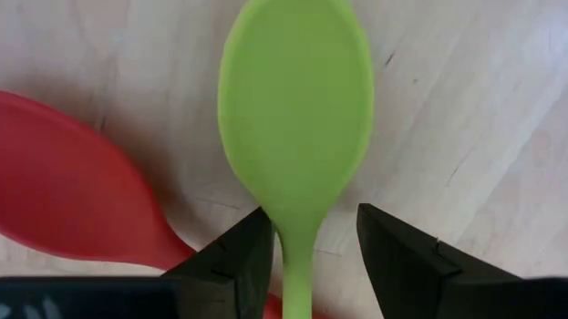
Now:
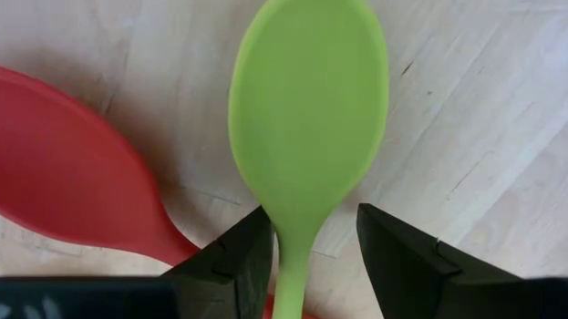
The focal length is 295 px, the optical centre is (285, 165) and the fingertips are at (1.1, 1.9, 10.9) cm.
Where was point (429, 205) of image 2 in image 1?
[430, 193]
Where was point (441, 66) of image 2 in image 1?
[423, 53]
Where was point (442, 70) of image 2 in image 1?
[425, 58]
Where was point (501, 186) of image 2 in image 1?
[500, 168]
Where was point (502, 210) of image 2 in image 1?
[505, 193]
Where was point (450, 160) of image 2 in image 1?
[445, 147]
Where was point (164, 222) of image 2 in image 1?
[165, 231]
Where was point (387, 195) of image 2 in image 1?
[386, 188]
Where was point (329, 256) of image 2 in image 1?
[335, 254]
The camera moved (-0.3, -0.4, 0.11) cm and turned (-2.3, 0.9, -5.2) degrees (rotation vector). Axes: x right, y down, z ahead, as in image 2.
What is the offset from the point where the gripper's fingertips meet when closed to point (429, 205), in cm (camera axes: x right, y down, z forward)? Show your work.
In image 1: (430, 193)
Lens distortion: small
Without the rotation = (430, 193) rotated by (2.3, -0.9, 5.2) degrees = (421, 194)
Parallax in y = 194 - 205 = -11 px
Pixels from centre = 194 - 165 = 29 px
Depth = (focal length * move down - pixels from centre * move ahead) / parallax = (295 * (-0.4) - 29 * 0.11) / (-11) = (-118 - 3.19) / (-11) = -121.19 / (-11) = 11.0 cm
Right of the camera = (x - centre x) * depth / focal length = (429 - 285) * 11.0 / 295 = 5.4 cm
Down from the camera = (y - centre y) * depth / focal length = (205 - 165) * 11.0 / 295 = 1.5 cm
Offset = (right, down, depth) - fingertips = (5.4, 1.5, 11.0) - (1.1, 1.9, 10.9) = (4.3, -0.4, 0.1) cm
Is that point where the fingertips would close? maybe
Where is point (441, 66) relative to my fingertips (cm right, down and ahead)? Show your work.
In image 1: (423, 53)
Lens distortion: small
Without the rotation = (423, 53) rotated by (2.3, -0.9, 5.2) degrees = (430, 53)
Parallax in y = 53 - 66 = -13 px
Pixels from centre = 53 - 165 = -112 px
Depth = (focal length * move down - pixels from centre * move ahead) / parallax = (295 * (-0.4) - (-112) * 0.11) / (-13) = (-118 - (-12.32)) / (-13) = -105.68 / (-13) = 8.1 cm
Right of the camera = (x - centre x) * depth / focal length = (441 - 285) * 8.1 / 295 = 4.3 cm
Down from the camera = (y - centre y) * depth / focal length = (66 - 165) * 8.1 / 295 = -2.7 cm
Offset = (right, down, depth) - fingertips = (4.3, -2.7, 8.1) - (1.1, 1.9, 10.9) = (3.2, -4.6, -2.8) cm
Is that point where the fingertips would close? no
